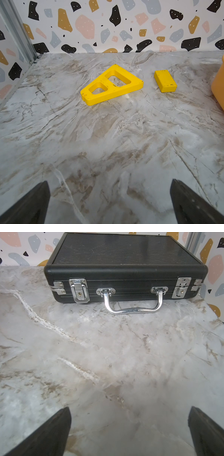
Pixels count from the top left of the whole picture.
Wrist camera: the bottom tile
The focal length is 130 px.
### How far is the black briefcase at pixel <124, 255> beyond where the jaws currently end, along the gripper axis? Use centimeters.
The black briefcase at pixel <124, 255>: 22.9 centimeters.

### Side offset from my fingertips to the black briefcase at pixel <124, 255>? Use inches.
Approximately 0.6 inches to the left.

